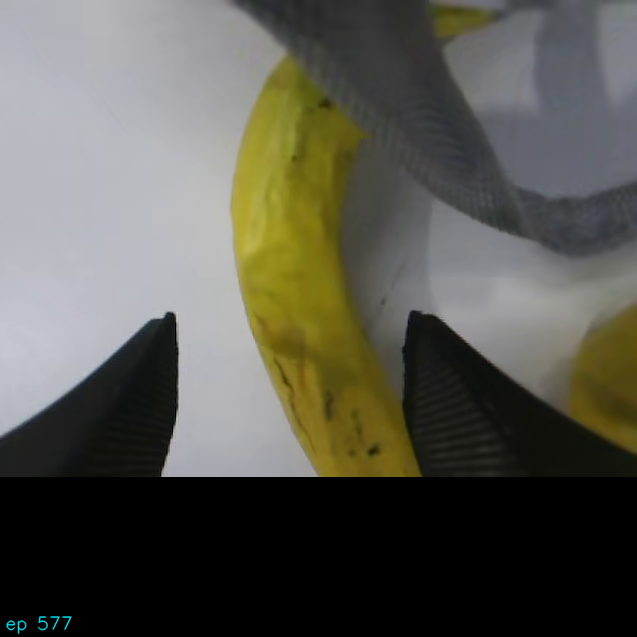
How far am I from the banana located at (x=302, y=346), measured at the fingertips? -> The banana located at (x=302, y=346) is 23 millimetres away.
